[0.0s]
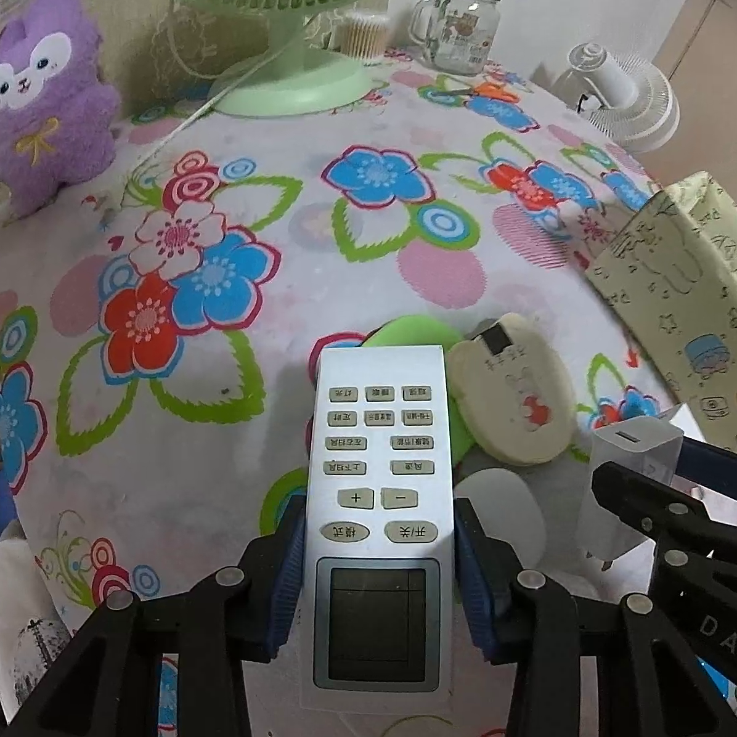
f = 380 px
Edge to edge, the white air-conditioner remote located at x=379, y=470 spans 4cm.
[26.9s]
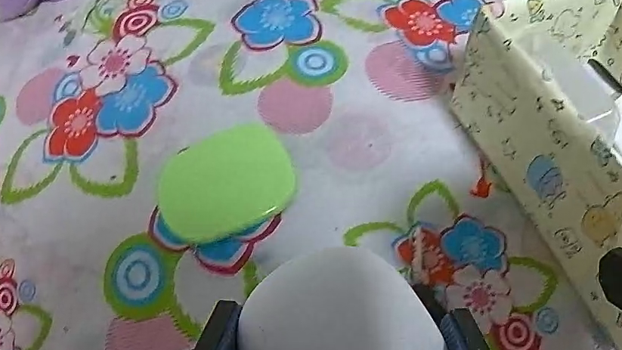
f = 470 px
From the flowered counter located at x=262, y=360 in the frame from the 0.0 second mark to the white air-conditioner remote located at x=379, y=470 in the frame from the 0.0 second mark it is 11cm.
